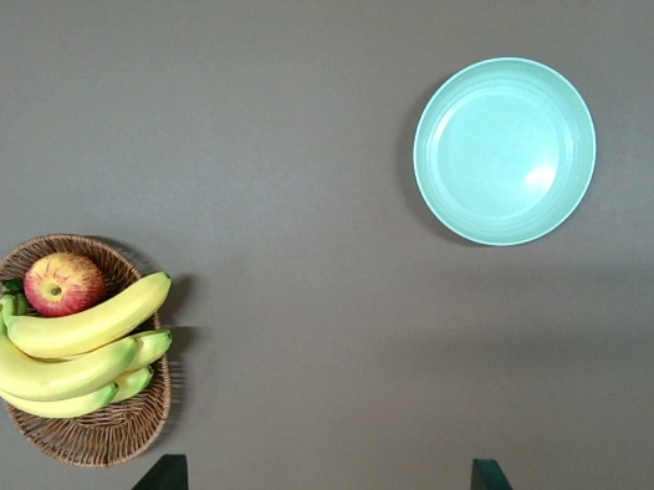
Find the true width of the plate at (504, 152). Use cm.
19.8
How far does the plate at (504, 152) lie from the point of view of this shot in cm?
54.0
